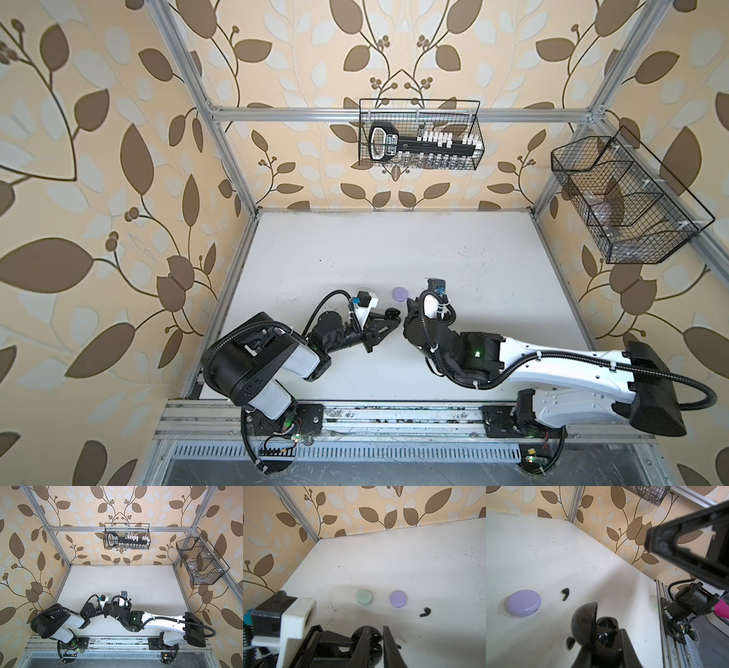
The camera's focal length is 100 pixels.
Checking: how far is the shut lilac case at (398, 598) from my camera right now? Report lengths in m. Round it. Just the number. 0.29
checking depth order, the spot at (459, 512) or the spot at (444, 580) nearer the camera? spot at (444, 580)
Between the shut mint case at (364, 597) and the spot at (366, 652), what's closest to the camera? spot at (366, 652)
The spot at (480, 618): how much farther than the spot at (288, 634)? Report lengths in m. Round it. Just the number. 0.11
